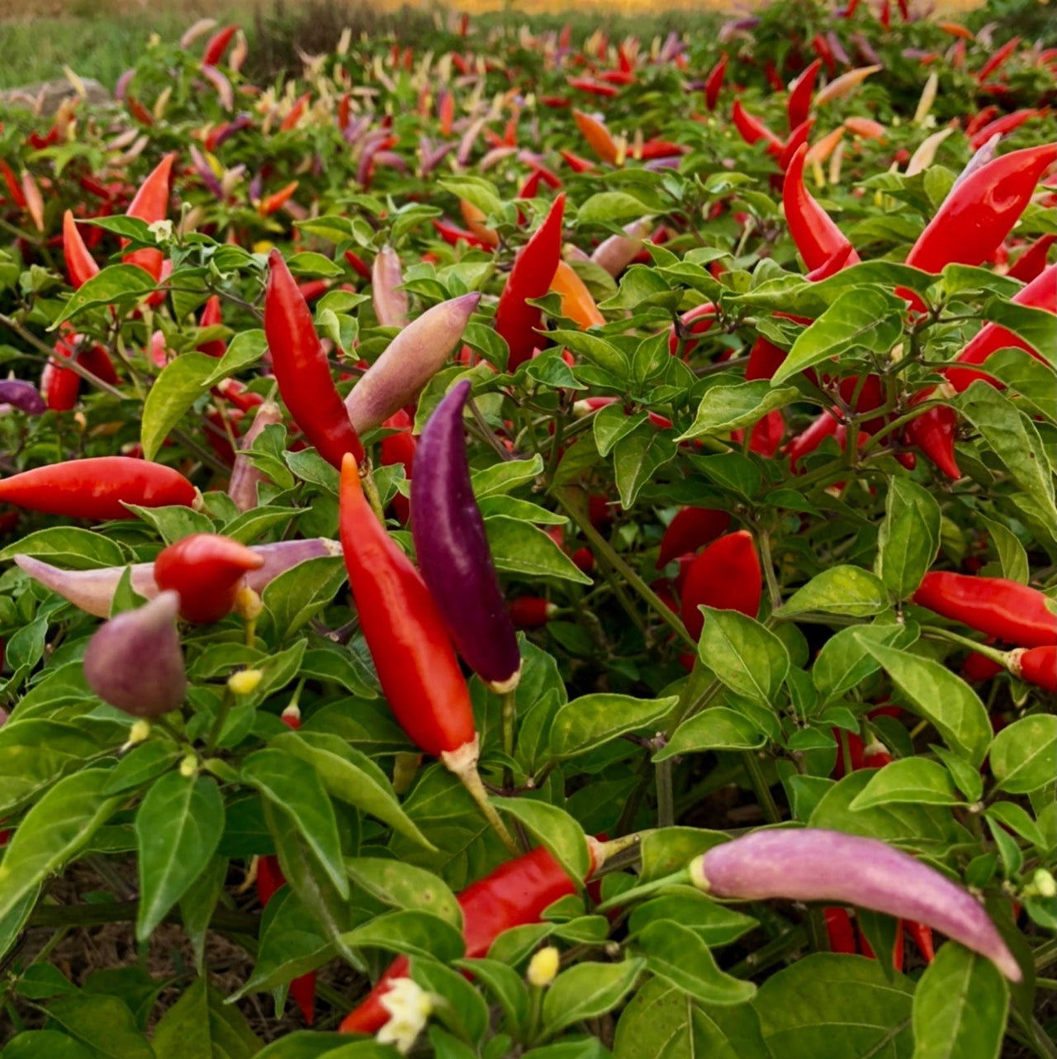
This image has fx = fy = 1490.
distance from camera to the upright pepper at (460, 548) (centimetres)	29.5
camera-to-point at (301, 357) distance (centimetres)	34.8
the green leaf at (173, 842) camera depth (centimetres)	26.4
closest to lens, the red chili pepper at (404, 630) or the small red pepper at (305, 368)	red chili pepper
